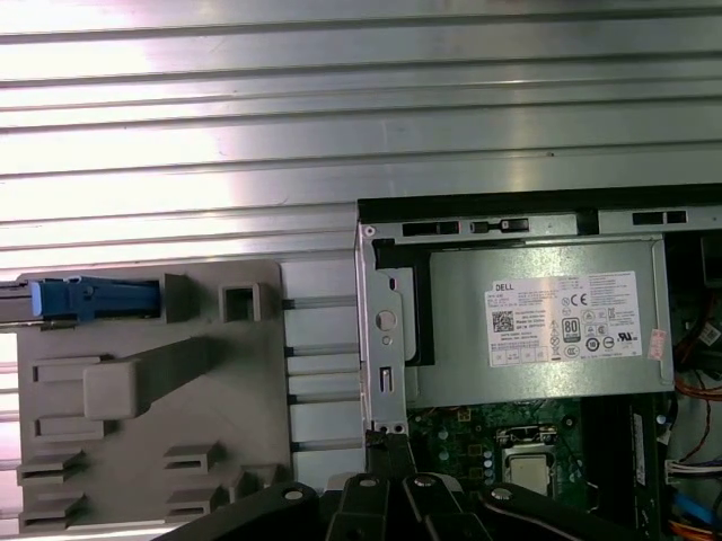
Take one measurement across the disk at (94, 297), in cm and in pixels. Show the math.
Actual span ≈ 2.4 cm
Endpoints: (94, 278), (96, 319)
Span in the image = sqrt((96 - 94)^2 + (319 - 278)^2) = 41 px
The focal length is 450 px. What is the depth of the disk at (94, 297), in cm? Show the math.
Depth = focal length * actual span / span in the image = 450 * 2.4 / 41 = 26.3 cm
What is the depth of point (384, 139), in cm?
38.3
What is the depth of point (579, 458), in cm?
35.5
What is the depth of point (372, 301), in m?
0.204
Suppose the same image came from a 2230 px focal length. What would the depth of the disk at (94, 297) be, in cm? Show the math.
Depth = focal length * actual span / span in the image = 2230 * 2.4 / 41 = 130.5 cm
